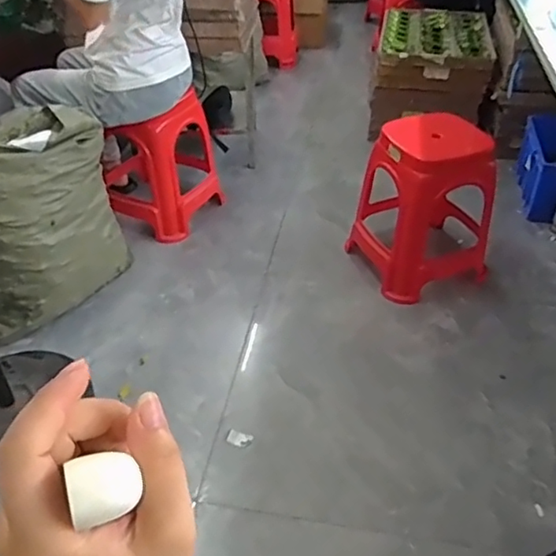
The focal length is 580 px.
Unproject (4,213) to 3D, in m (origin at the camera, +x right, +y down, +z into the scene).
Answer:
(-0.675, -0.158, 1.422)

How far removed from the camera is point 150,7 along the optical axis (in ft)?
5.04

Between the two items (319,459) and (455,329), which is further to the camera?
(455,329)

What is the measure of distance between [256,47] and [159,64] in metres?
1.08

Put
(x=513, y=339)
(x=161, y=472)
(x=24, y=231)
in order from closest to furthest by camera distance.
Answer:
(x=161, y=472)
(x=24, y=231)
(x=513, y=339)

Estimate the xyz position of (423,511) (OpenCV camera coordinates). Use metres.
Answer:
(0.314, 0.505, 1.247)

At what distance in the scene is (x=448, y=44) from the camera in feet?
7.65

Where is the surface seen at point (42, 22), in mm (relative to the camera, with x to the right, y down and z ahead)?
(-999, -1086, 2449)

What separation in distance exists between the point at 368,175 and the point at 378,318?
0.47 meters

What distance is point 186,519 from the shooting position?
0.779ft

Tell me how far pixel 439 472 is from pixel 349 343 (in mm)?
410

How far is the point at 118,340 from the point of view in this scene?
5.264 feet

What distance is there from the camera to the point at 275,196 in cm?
220.8

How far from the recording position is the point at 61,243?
151.1cm

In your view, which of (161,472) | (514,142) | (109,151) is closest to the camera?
(161,472)

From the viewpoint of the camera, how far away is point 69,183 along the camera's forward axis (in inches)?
58.57

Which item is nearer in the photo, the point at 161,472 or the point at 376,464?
the point at 161,472

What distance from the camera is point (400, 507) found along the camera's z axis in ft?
4.10

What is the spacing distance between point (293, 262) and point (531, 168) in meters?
0.90

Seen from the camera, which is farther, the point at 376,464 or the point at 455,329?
the point at 455,329

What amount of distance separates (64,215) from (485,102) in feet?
5.47

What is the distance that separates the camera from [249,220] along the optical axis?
208.3 centimetres

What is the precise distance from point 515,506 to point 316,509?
16.80 inches
